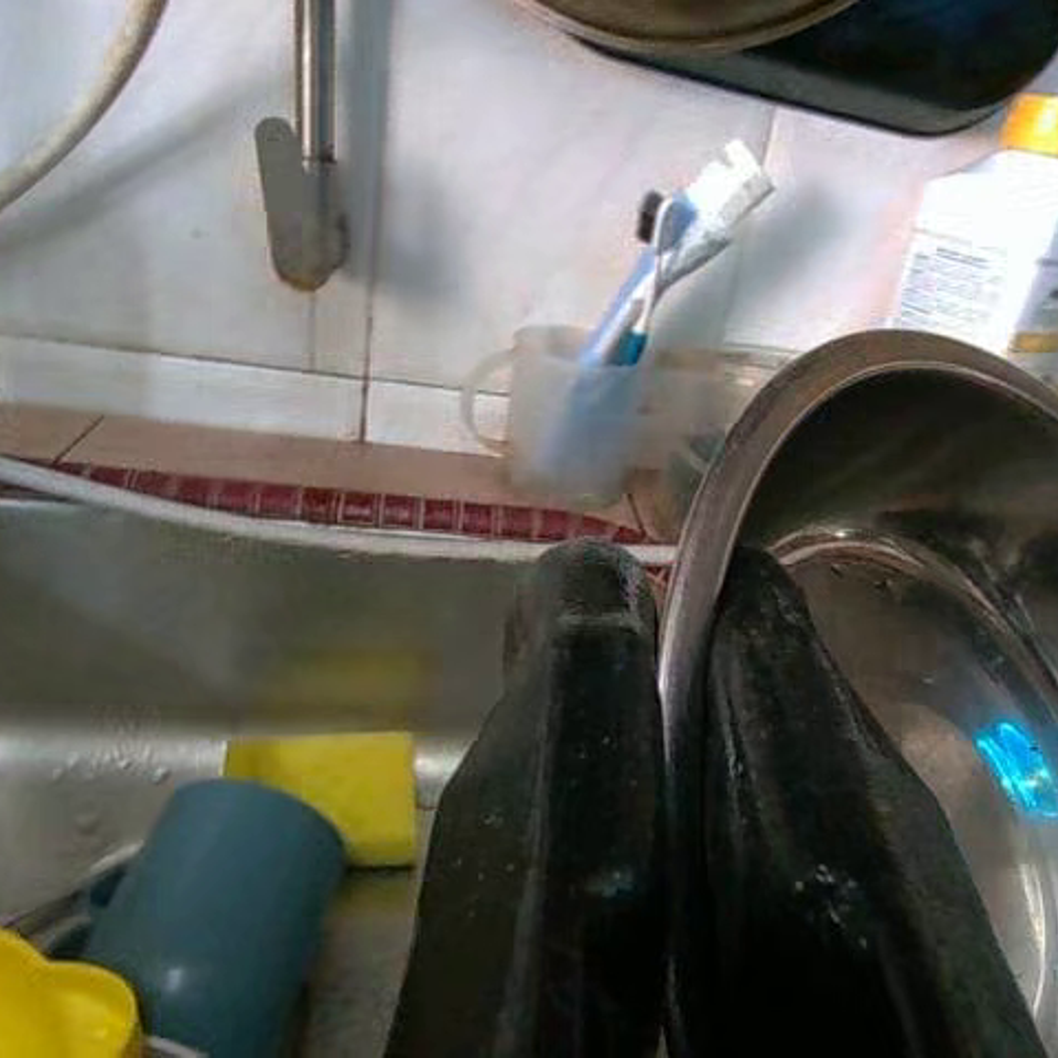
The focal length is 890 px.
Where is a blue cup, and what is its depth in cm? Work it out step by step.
Position in the image: (210, 924)
Endpoints: (124, 879), (317, 949)
Apparent span = √((317 − 124)² + (949 − 879)²) = 205 px
Actual span ≈ 7.9 cm
Distance from the camera = focal length × actual span ÷ apparent span = 890 × 7.9 ÷ 205 = 34.3 cm
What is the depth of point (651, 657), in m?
0.076
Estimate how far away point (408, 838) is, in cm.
42.7
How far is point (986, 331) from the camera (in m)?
0.411
